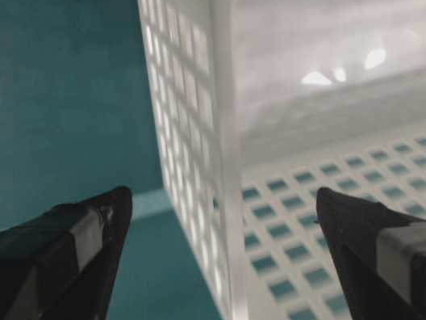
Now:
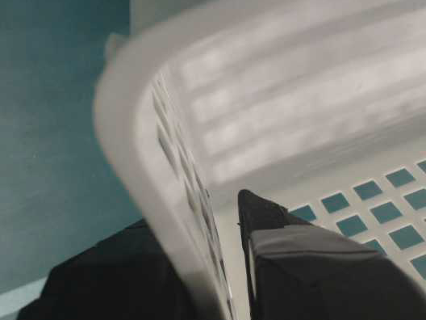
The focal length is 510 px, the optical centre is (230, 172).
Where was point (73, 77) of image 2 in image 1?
[71, 19]
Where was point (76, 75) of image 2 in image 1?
[74, 18]
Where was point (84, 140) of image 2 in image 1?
[64, 84]
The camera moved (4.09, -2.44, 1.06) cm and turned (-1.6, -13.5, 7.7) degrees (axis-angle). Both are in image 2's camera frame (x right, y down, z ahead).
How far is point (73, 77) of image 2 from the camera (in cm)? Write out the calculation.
Same point in image 1: (71, 19)
Lens distortion: small
With the camera's turn undone = (71, 19) rotated by (1.6, 13.5, -7.7) degrees = (176, 25)
Parallax in x = 176 - 73 = 103 px
Pixels from centre = 176 - 230 = -54 px
Depth = (focal length · move right - pixels from centre · move ahead) / parallax = (510 · 4.09 - (-54) · 1.06) / 103 = (2085.9 - (-57.24)) / 103 = 2143.14 / 103 = 20.8 cm
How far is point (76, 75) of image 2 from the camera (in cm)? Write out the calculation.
Same point in image 1: (74, 18)
Lens distortion: small
With the camera's turn undone = (74, 18) rotated by (1.6, 13.5, -7.7) degrees = (179, 24)
Parallax in x = 179 - 76 = 103 px
Pixels from centre = 179 - 230 = -51 px
Depth = (focal length · move right - pixels from centre · move ahead) / parallax = (510 · 4.09 - (-51) · 1.06) / 103 = (2085.9 - (-54.06)) / 103 = 2139.96 / 103 = 20.8 cm
